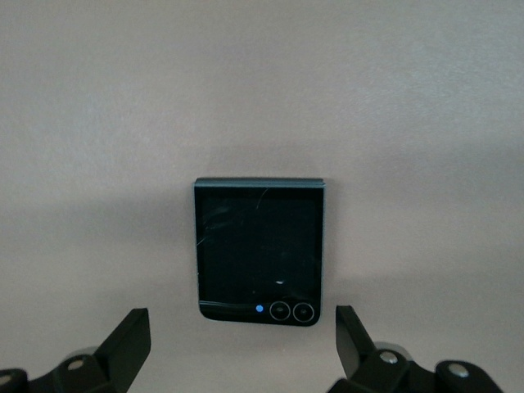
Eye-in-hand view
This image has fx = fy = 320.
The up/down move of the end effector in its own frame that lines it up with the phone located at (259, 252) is 28 mm up.
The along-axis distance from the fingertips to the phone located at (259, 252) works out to 13 mm.
